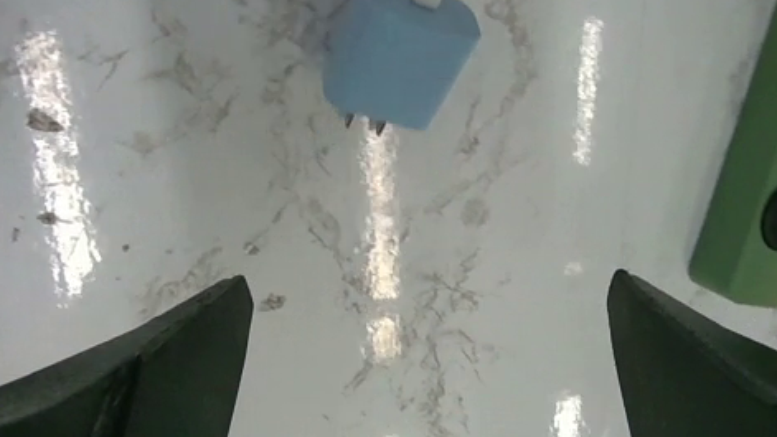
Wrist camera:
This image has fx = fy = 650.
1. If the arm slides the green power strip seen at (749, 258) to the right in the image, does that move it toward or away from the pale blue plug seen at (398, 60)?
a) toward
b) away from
b
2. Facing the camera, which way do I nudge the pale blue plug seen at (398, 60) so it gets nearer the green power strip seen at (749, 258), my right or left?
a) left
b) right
a
